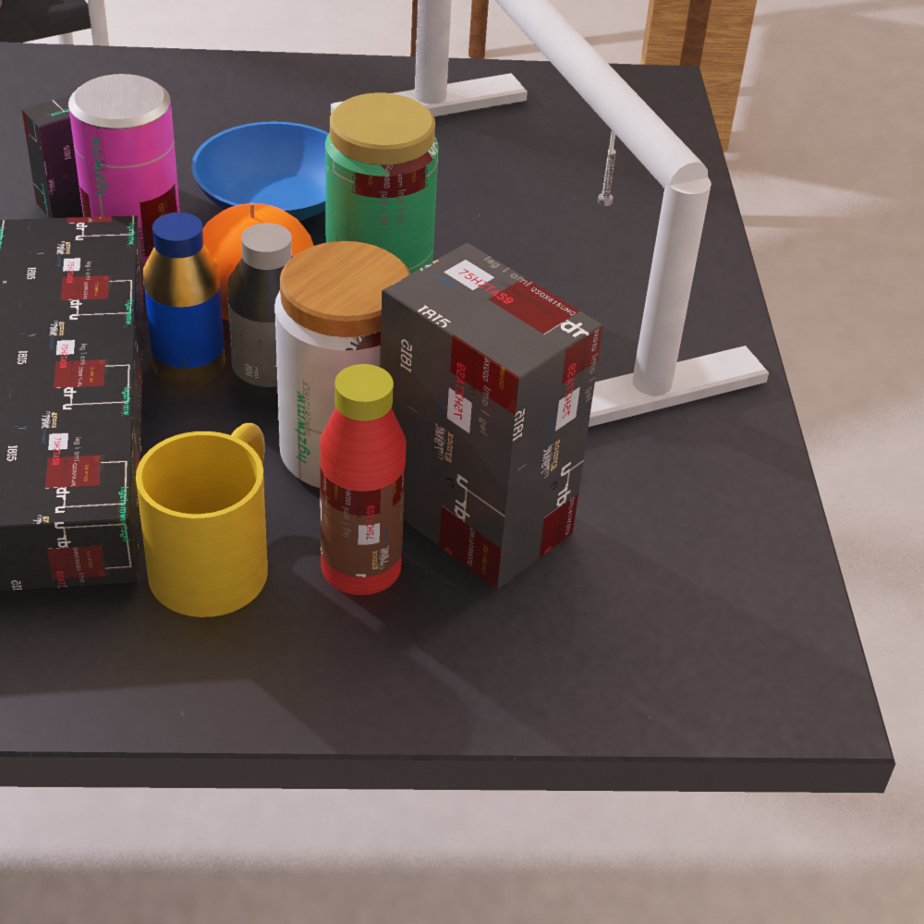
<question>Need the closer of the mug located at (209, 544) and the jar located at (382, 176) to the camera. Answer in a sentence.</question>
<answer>The mug is closer.</answer>
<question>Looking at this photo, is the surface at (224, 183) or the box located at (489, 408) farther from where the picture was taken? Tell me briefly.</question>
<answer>Probably the surface at (224, 183).</answer>
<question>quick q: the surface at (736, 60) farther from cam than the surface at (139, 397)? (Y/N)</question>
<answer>Y</answer>
